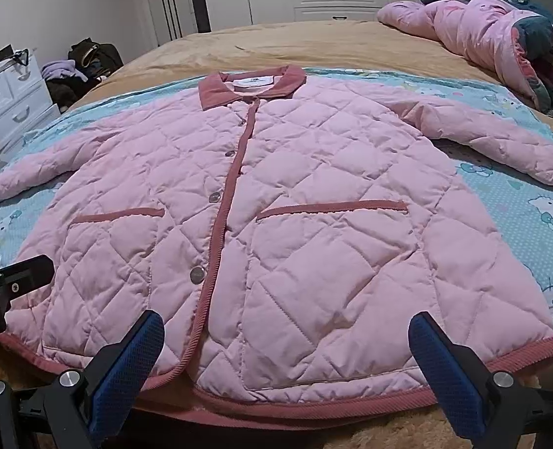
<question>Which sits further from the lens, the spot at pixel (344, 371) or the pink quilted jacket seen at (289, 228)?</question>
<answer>The pink quilted jacket seen at (289, 228).</answer>
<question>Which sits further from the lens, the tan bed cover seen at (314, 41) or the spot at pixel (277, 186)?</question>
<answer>The tan bed cover seen at (314, 41).</answer>
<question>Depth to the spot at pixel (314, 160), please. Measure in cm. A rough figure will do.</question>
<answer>Roughly 35cm.</answer>
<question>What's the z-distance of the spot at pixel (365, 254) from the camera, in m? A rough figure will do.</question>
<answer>Roughly 0.23m.</answer>
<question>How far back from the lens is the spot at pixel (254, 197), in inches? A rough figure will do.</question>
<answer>Roughly 12in.</answer>
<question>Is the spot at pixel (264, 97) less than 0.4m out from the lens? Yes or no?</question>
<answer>No.</answer>
